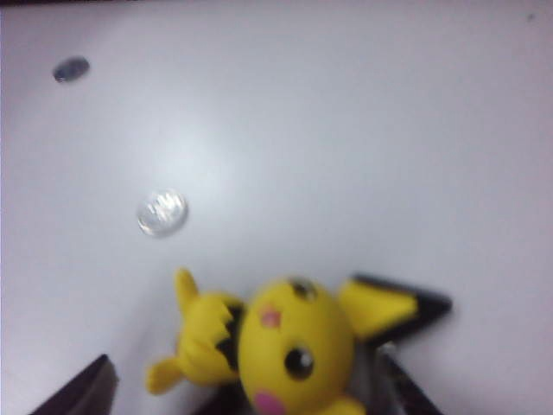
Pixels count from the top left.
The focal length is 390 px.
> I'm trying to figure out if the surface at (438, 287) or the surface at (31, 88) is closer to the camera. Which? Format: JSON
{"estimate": "surface at (438, 287)"}
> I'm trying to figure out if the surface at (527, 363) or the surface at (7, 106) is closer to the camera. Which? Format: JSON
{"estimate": "surface at (527, 363)"}
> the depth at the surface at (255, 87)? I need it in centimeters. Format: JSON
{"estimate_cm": 18}
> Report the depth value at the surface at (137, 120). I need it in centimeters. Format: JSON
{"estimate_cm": 18}
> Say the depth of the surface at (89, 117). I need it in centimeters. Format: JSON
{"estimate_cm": 18}
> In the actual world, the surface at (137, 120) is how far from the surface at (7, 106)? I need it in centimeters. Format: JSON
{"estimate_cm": 8}
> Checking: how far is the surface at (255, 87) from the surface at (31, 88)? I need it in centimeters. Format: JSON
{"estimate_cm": 12}
